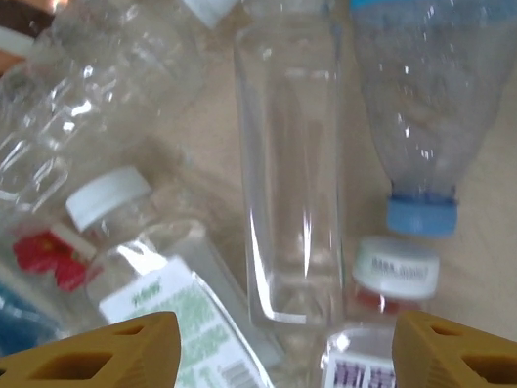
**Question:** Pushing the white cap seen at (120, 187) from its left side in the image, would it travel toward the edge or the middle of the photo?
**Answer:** The middle.

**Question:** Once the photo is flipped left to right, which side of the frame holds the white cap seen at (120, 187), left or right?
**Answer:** Right.

